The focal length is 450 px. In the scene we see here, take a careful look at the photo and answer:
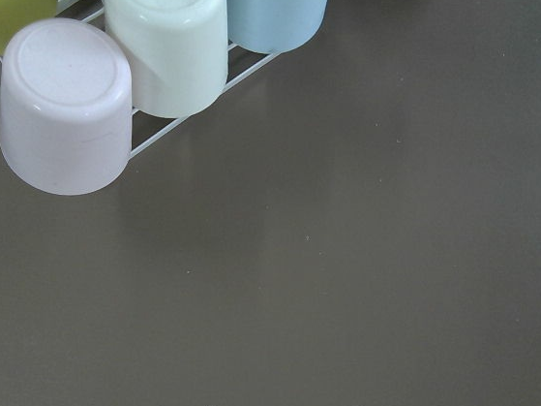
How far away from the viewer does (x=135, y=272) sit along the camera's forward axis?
36.8 centimetres

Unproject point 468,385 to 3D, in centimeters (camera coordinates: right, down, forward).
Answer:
(17.1, 15.7, 39.2)

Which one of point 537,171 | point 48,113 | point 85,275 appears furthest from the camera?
point 537,171

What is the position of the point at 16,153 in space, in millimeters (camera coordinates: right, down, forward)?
(-141, -27, 246)

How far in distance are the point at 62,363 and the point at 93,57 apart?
262 mm

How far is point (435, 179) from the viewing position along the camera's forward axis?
1.274ft

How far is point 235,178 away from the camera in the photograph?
0.375m

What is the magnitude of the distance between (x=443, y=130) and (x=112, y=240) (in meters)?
0.293

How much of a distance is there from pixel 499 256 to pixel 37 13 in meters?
0.401

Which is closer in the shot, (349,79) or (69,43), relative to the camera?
(69,43)

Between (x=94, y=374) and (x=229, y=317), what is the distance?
0.121m

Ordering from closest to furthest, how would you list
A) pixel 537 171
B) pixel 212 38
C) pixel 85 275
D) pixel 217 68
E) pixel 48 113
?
pixel 48 113 < pixel 212 38 < pixel 217 68 < pixel 85 275 < pixel 537 171

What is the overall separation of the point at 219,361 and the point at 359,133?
225 mm

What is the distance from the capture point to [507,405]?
1.294 ft

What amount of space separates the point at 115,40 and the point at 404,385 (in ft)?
1.134

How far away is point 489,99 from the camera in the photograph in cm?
39.2

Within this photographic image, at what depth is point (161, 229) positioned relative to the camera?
0.370 m

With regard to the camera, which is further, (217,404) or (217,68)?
(217,404)

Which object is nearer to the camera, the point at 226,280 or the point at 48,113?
the point at 48,113

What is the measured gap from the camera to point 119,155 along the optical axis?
0.262 metres

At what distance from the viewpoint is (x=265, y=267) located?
14.84 inches

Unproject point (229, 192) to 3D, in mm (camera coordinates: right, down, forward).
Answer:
(-34, -9, 374)

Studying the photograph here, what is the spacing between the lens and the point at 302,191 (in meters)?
0.379
